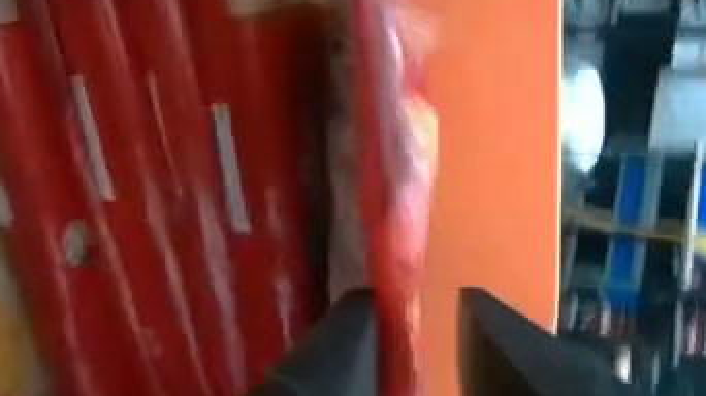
| the point at column 215, row 331 to the orange wall near column 496, row 69 straight line (millimeters) | 108 |
| nearer the camera, the point at column 124, row 279 or the orange wall near column 496, row 69 | point at column 124, row 279 |
| more remote of the point at column 248, row 234 and the point at column 510, row 73 | point at column 510, row 73 |
| estimated depth of the point at column 354, row 357 (millimeters) | 79 |
| dist the point at column 164, row 287 to the point at column 510, row 73 (millimeters) | 112 |
